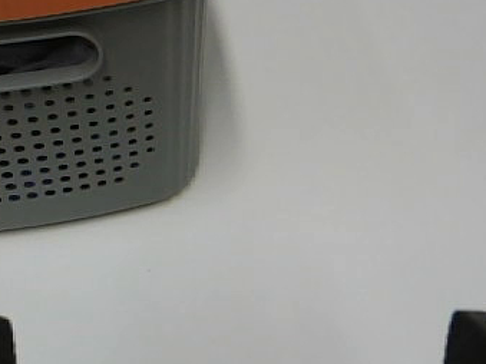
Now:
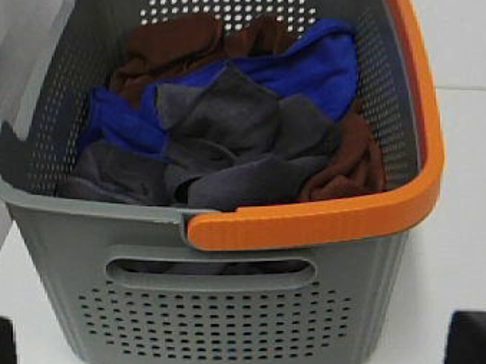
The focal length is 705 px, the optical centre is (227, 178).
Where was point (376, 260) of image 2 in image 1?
[170, 40]
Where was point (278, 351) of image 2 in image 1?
[83, 180]
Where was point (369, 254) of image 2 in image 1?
[160, 30]
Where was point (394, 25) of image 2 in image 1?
out of view
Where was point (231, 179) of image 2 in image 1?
out of view
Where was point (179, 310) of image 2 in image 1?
out of view
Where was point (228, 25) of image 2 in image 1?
out of view
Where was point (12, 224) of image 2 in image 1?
out of view
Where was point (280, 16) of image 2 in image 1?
out of view
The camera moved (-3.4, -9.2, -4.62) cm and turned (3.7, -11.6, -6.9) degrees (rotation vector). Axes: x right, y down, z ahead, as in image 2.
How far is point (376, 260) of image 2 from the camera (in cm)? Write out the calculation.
Match in image 1: (170, 40)
Lens distortion: small
Corrected for the turn = (170, 40) rotated by (-3.7, 11.6, 6.9) degrees = (327, 89)
Disparity in y = 89 - 260 = -171 px
Pixels from centre = 89 - 178 = -89 px
Depth = (focal length · move down - pixels from centre · move ahead) / disparity = (705 · (-9.2) - (-89) · (-4.62)) / (-171) = (-6486 - 411.18) / (-171) = -6897.18 / (-171) = 40.3 cm
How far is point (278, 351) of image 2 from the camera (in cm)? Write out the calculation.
Match in image 1: (83, 180)
Lens distortion: small
Corrected for the turn = (83, 180) rotated by (-3.7, 11.6, 6.9) degrees = (225, 217)
Disparity in y = 217 - 351 = -134 px
Pixels from centre = 217 - 178 = 39 px
Depth = (focal length · move down - pixels from centre · move ahead) / disparity = (705 · (-9.2) - 39 · (-4.62)) / (-134) = (-6486 - (-180.18)) / (-134) = -6305.82 / (-134) = 47.1 cm
